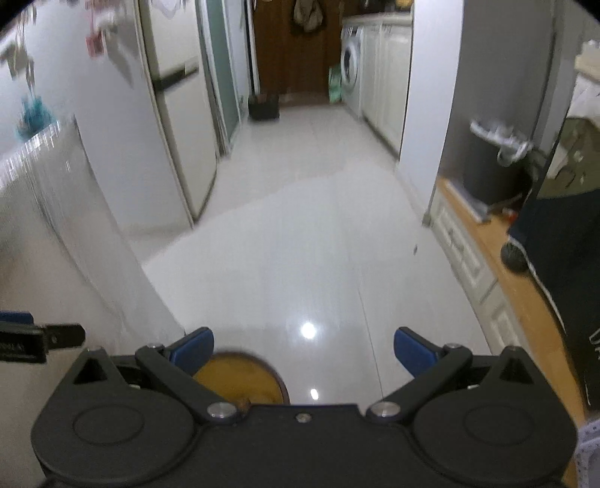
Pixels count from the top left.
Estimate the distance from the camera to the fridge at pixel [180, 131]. About 101.4 centimetres
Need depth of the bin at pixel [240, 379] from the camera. About 63.4 centimetres
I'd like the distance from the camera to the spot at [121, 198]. About 105.3 centimetres
